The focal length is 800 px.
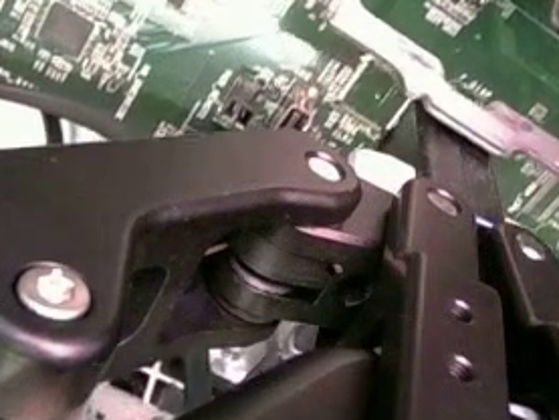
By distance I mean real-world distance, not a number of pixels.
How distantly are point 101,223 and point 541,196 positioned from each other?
160 millimetres

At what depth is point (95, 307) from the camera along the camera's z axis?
7.7 centimetres

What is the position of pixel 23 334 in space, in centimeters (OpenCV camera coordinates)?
(-2.1, 1.0, 7.0)

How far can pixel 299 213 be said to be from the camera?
0.377 ft

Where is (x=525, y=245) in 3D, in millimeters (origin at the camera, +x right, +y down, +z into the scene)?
(41, 6, 131)

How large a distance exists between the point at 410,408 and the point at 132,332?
0.040 meters

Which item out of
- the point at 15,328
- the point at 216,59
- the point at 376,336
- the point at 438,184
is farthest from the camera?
the point at 216,59

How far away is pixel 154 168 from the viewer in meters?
0.100

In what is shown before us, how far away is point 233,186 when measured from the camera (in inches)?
4.11

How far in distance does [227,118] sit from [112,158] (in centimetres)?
11.5

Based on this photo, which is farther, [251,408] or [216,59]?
[216,59]

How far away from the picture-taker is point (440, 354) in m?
0.086

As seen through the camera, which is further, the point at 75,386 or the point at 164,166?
the point at 164,166

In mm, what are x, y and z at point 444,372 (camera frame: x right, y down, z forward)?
(17, 17, 83)

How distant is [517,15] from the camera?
19.2 centimetres

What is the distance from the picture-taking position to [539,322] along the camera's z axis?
4.22 inches

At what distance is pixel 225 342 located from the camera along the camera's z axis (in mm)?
115

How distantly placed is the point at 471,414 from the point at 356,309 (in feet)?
0.147

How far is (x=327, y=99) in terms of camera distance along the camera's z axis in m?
0.209

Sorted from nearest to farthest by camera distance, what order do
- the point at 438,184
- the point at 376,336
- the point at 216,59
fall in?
the point at 376,336, the point at 438,184, the point at 216,59

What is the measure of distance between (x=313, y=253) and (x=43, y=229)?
0.153 ft

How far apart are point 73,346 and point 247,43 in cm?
14.2

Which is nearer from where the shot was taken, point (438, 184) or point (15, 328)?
point (15, 328)
